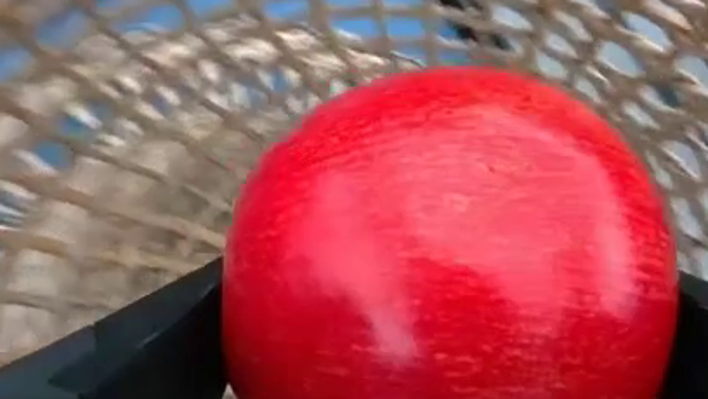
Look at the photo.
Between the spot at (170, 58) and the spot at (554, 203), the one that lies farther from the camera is the spot at (170, 58).
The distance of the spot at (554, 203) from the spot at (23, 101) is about 21cm.
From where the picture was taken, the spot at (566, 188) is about 8cm away.
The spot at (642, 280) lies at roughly 8cm from the camera.
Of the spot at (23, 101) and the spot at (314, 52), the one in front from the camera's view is the spot at (23, 101).
